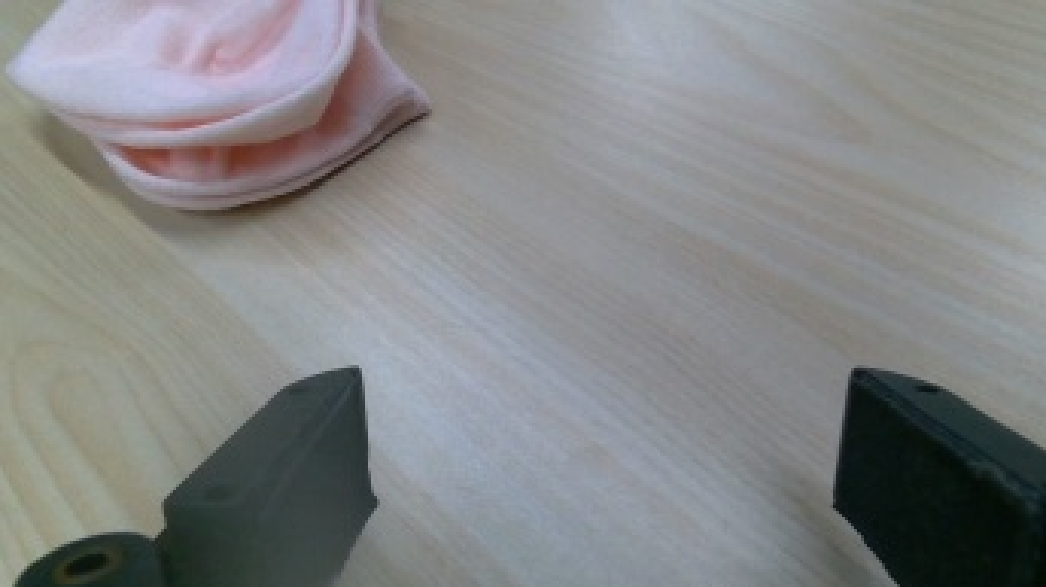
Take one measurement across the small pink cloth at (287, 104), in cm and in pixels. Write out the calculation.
True span ≈ 9.0 cm
Opposite edges: (47, 104), (427, 104)
Span in pixels = 427 - 47 = 380 px
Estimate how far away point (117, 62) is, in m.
0.165
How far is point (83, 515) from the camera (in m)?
0.123
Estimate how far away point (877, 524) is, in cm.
8.5
